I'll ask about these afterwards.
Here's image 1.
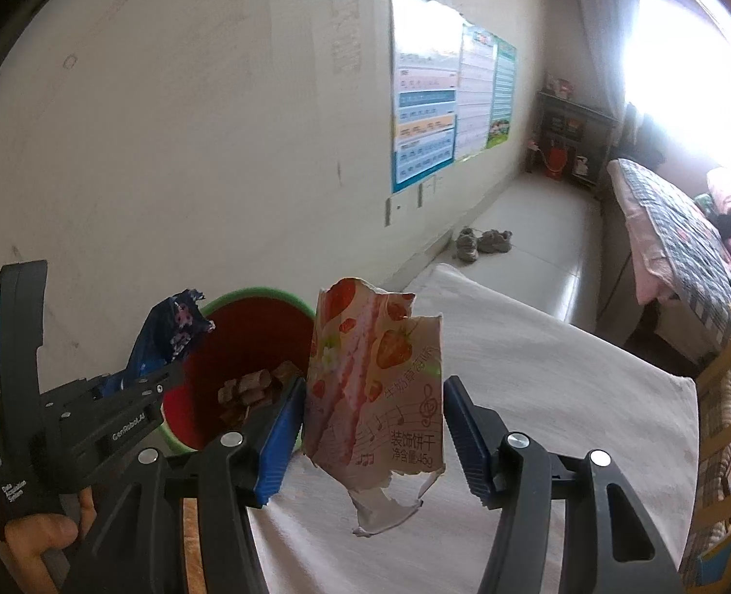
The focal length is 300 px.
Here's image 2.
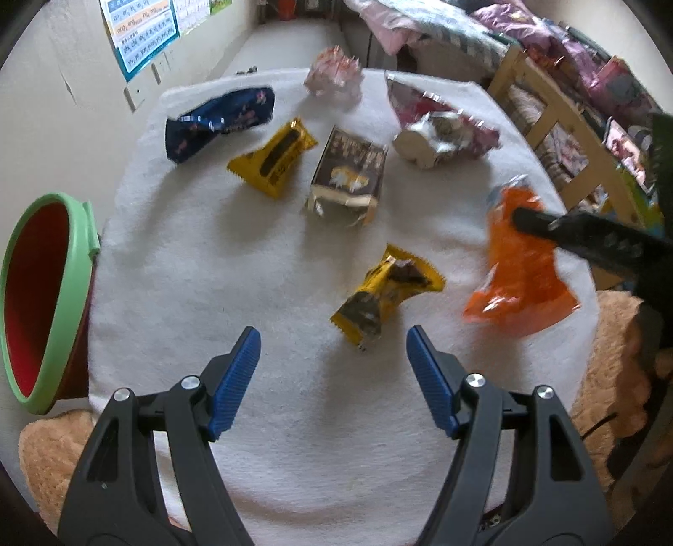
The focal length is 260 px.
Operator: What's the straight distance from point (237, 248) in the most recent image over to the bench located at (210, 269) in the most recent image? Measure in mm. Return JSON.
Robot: {"answer_mm": 25}
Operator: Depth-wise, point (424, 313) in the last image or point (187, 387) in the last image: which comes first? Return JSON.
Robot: {"answer": "point (187, 387) in the last image"}
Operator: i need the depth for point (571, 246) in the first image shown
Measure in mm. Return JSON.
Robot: {"answer_mm": 1283}
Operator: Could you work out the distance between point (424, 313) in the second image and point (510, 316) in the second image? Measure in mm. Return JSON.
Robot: {"answer_mm": 64}
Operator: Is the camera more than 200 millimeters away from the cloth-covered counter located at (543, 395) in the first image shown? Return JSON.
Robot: {"answer": true}
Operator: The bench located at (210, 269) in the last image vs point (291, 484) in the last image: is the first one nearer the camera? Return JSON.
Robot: {"answer": false}
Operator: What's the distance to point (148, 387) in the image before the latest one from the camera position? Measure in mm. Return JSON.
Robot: {"answer_mm": 132}
